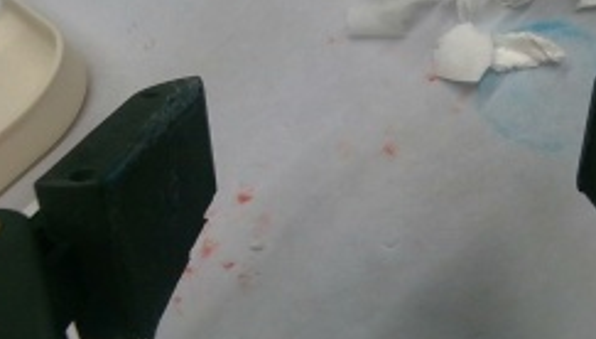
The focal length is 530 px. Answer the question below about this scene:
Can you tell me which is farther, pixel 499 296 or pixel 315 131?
pixel 315 131

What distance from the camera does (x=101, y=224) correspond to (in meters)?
0.075

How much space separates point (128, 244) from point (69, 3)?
210 mm

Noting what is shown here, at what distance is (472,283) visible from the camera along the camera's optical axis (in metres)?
0.126

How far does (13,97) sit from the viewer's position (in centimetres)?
22.1

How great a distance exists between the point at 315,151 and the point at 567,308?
8.2cm

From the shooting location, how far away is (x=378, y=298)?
0.132m

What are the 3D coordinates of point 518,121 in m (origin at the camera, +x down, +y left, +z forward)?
(-0.014, -0.063, 0.145)

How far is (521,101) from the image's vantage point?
0.148 m

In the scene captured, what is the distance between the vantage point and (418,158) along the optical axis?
0.150 metres

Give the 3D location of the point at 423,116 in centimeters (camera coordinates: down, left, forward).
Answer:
(-1.6, -3.8, 15.6)

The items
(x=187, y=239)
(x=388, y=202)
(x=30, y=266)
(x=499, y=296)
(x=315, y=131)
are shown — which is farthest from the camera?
(x=315, y=131)

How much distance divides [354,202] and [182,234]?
0.208 feet

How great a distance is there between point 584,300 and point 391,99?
0.080 m

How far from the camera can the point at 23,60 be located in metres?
0.232

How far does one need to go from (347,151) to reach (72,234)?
0.313 ft

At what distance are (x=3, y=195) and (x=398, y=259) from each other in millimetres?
138

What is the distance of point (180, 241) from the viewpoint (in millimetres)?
95

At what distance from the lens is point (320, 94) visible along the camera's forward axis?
0.572 feet

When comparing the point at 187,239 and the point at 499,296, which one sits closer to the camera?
the point at 187,239

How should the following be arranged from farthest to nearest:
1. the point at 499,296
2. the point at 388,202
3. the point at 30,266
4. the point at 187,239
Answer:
1. the point at 388,202
2. the point at 499,296
3. the point at 187,239
4. the point at 30,266

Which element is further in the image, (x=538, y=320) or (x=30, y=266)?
(x=538, y=320)

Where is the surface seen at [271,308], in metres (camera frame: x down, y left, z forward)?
(0.036, 0.006, 0.141)
